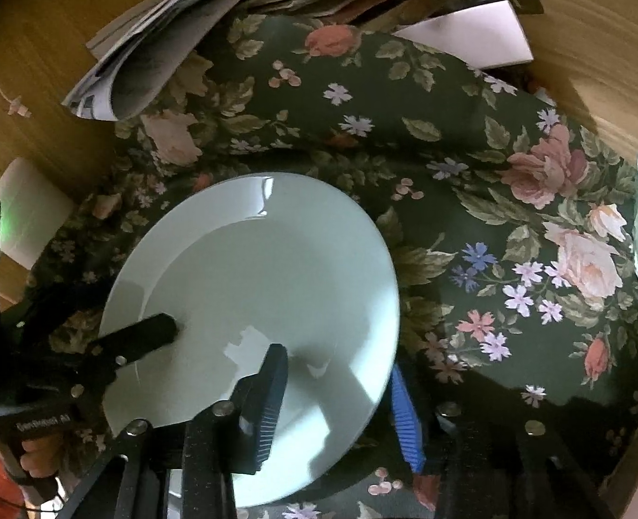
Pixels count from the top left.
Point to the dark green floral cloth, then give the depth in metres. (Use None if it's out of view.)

(483,205), 0.14 m

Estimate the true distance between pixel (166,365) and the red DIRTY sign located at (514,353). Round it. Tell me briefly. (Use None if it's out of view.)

None

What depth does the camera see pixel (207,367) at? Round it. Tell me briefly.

Pixel (207,367) is at a depth of 0.14 m.

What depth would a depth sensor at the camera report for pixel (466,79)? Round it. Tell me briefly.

Relative to the camera, pixel (466,79) sits at a depth of 0.11 m.

